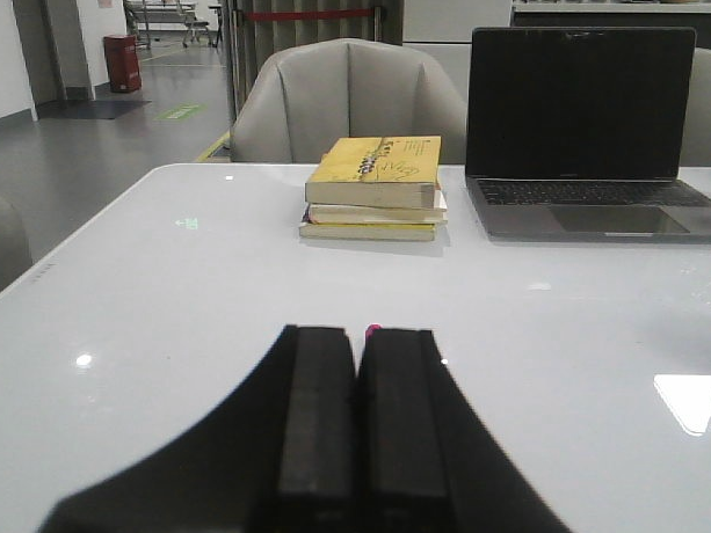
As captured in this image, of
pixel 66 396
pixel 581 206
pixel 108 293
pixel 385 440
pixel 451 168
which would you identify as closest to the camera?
pixel 385 440

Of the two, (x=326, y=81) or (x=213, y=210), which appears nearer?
(x=213, y=210)

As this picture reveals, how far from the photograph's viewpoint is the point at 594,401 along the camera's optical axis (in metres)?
0.39

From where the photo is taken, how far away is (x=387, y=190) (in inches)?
24.35

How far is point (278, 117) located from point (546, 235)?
646mm

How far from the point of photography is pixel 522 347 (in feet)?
1.48

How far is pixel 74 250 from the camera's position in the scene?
61.5cm

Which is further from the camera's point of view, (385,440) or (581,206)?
(581,206)

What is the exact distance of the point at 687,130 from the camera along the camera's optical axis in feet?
3.48

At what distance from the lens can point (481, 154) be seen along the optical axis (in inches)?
31.86

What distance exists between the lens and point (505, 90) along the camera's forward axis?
782 millimetres

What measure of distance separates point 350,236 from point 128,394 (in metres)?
0.31

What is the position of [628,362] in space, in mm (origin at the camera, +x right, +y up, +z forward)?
(205, -72, 434)

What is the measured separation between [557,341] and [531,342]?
0.02 meters

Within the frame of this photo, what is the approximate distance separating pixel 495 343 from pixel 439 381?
1.223ft

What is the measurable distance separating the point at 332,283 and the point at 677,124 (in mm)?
569

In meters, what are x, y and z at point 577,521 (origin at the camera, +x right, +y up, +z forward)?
(0.117, -0.134, 0.308)

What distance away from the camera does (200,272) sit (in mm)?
567

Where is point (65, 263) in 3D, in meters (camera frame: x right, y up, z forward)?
(-0.295, 0.003, 0.586)

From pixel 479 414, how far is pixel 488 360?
61mm

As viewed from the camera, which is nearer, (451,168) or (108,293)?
(108,293)

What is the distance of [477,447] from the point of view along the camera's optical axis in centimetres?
8.2

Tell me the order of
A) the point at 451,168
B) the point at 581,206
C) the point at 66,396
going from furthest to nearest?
the point at 451,168
the point at 581,206
the point at 66,396
